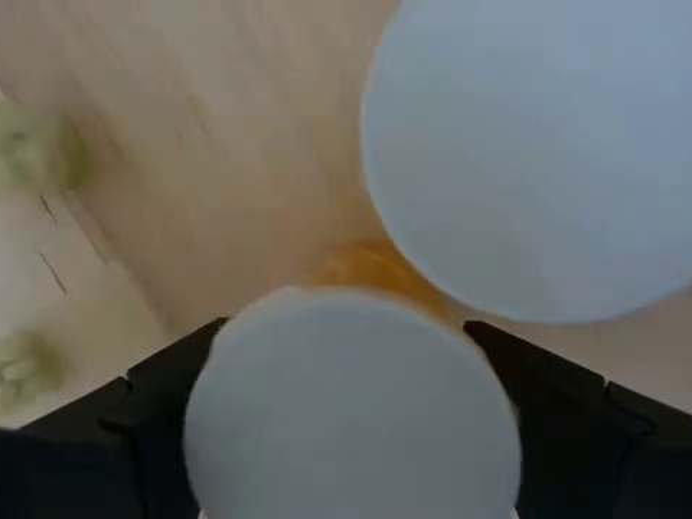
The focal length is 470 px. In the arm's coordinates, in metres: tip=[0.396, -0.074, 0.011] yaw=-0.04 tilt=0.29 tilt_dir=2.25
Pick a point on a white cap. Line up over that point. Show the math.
White cap: pixel (349, 418)
Spot straight below the gripper: (358, 345)
Offset right in the image ≈ 0.004 m
Offset up in the image ≈ 0.004 m
Image right, in the arm's axes = (cos(yaw), sin(yaw)) = (cos(-0.04), sin(-0.04)) = (0.999, -0.040)
Image up, in the arm's axes = (-sin(yaw), cos(yaw)) = (0.040, 0.999)
Move = offset right × image right + offset up × image up = 0.004 × (0.999, -0.040) + 0.004 × (0.040, 0.999) = (0.004, 0.004) m
Goal = tip + move = (0.396, -0.074) + (0.004, 0.004) = (0.400, -0.070) m
Distance to move = √(0.004² + 0.004²) = 0.006 m
Lined up already (within 0.02 m)? 0.006 < 0.02, so yes
